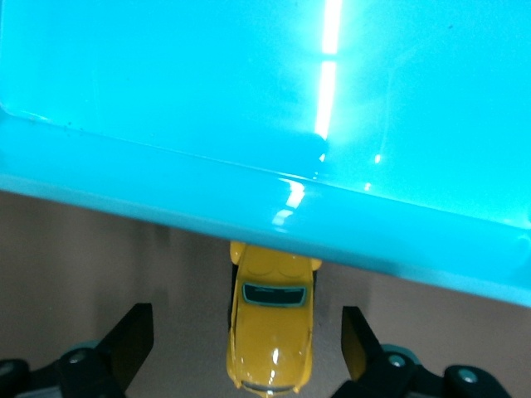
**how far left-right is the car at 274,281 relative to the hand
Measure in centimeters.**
right 1.3 cm

